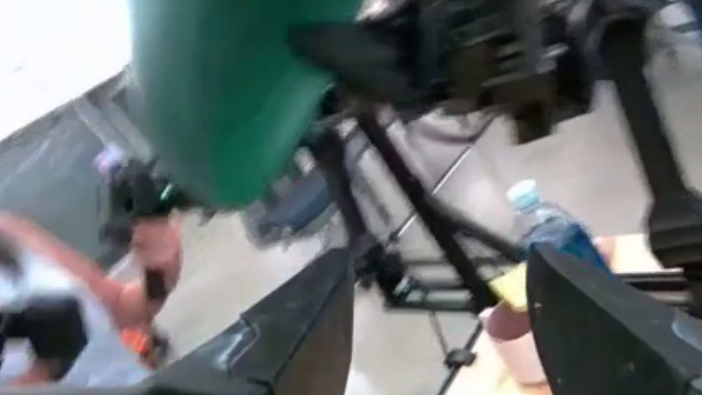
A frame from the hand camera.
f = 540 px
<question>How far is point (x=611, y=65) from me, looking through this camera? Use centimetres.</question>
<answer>Looks like 58.7 cm.</answer>
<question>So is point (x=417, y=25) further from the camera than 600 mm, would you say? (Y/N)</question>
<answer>N</answer>
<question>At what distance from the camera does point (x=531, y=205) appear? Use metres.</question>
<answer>Looks like 0.650 m.</answer>
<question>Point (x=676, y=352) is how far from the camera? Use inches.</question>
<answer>Roughly 2.4 in.</answer>
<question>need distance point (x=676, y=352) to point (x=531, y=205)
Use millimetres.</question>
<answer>Around 618 mm, point to point.</answer>
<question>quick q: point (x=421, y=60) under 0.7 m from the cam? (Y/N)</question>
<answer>Y</answer>
